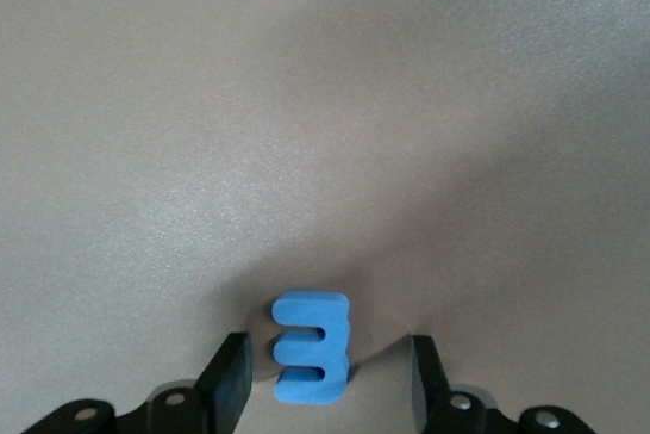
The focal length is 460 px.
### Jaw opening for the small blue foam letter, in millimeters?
24

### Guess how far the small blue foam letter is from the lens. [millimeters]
150

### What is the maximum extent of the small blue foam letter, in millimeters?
38

